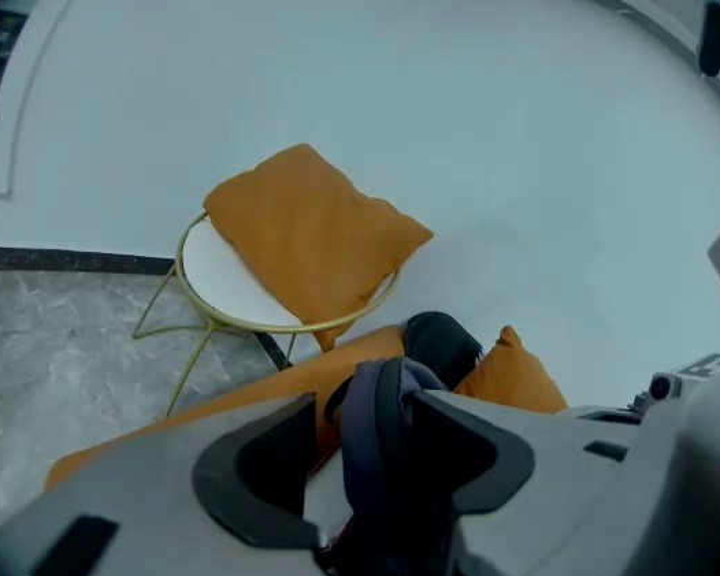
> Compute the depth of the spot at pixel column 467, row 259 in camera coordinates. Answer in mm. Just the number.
524
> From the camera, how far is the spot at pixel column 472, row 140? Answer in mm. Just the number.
489
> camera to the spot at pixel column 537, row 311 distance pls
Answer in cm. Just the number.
44.2
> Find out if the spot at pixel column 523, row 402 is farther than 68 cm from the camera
No
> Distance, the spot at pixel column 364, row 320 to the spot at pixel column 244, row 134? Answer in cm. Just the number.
79.5
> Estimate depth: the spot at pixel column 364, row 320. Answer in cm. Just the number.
65.3
